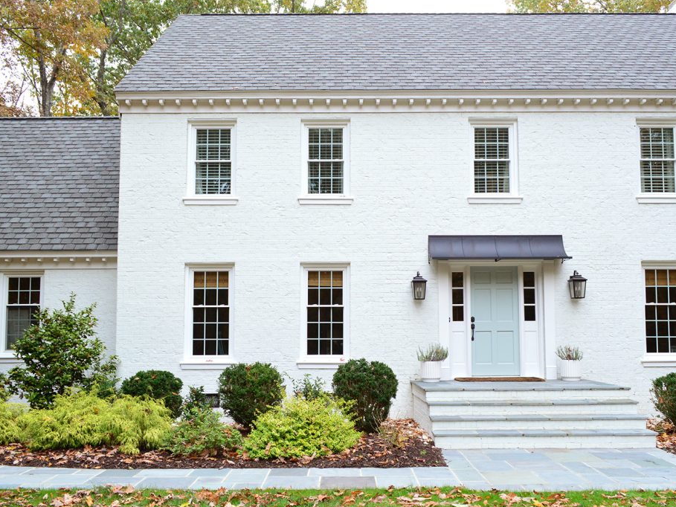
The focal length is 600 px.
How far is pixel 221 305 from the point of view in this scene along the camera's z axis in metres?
12.3

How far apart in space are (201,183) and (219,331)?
10.2 feet

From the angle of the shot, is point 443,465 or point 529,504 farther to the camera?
point 443,465

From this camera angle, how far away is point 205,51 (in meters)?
14.1

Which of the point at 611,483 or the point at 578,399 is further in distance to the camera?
the point at 578,399

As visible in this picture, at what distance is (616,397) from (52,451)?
30.6 feet

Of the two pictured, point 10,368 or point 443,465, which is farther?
point 10,368

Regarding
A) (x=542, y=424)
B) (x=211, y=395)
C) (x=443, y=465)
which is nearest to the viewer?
(x=443, y=465)

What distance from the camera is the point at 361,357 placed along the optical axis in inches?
473

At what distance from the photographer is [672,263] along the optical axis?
12.2 meters

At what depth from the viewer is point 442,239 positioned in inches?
476

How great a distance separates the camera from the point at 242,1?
1079 inches

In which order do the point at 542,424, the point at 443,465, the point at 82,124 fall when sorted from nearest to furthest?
the point at 443,465
the point at 542,424
the point at 82,124

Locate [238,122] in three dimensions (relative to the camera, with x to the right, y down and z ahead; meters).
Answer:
(-2.08, -2.74, 12.56)

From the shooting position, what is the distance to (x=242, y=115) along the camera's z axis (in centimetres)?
1255

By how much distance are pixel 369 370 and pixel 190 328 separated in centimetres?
401

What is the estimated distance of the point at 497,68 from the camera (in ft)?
43.0

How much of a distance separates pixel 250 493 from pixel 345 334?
5461 millimetres

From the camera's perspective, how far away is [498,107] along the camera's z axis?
12389 mm

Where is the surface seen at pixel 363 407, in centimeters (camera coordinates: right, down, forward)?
(44, 266, 1029)

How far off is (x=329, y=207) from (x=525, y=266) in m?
4.26

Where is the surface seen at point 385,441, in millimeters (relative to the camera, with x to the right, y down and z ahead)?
(753, 2968, 9434)

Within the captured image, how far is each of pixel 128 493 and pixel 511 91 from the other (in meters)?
9.97
